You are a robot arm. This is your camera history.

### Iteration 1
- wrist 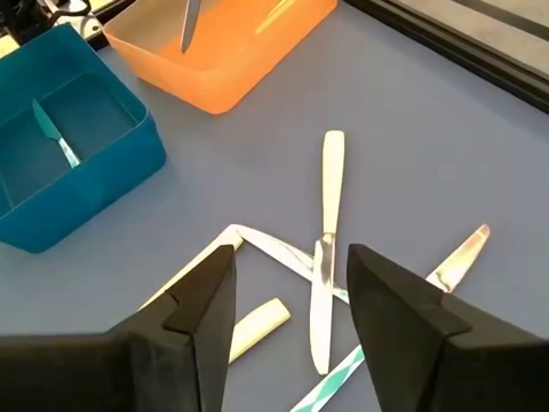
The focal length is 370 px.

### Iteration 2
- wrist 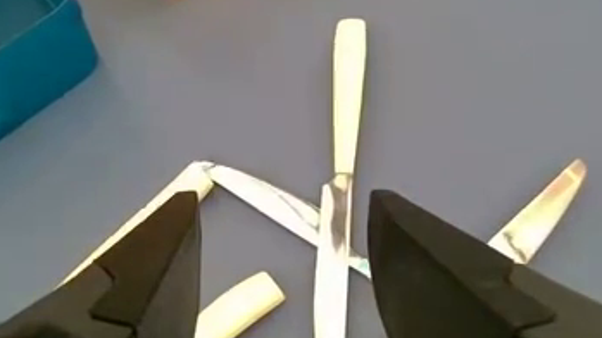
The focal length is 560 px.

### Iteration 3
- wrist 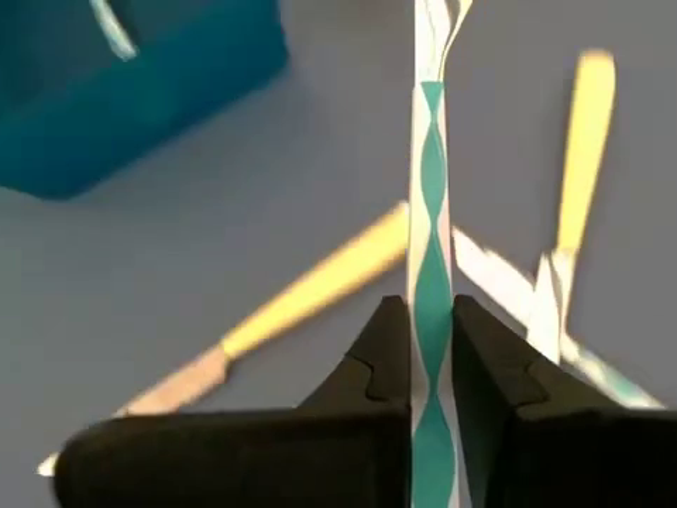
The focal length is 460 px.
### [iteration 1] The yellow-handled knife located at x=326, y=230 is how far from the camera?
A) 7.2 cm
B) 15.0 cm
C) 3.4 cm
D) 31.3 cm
D) 31.3 cm

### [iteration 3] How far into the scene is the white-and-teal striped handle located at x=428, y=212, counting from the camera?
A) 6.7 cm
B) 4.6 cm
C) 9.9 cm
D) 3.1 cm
C) 9.9 cm

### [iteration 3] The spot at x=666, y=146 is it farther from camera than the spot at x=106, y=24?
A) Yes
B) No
B) No

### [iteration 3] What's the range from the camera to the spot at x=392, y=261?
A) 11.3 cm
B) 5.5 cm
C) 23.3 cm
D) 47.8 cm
C) 23.3 cm

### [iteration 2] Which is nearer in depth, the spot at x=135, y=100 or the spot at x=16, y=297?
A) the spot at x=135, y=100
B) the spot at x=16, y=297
B) the spot at x=16, y=297

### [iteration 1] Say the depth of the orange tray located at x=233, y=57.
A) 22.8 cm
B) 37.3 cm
B) 37.3 cm

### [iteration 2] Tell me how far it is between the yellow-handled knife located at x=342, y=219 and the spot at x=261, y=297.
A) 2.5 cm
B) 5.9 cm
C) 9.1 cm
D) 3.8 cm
B) 5.9 cm

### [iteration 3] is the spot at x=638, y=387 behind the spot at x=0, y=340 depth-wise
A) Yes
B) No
B) No

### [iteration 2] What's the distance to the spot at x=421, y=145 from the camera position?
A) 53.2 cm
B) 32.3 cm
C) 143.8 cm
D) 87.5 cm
B) 32.3 cm

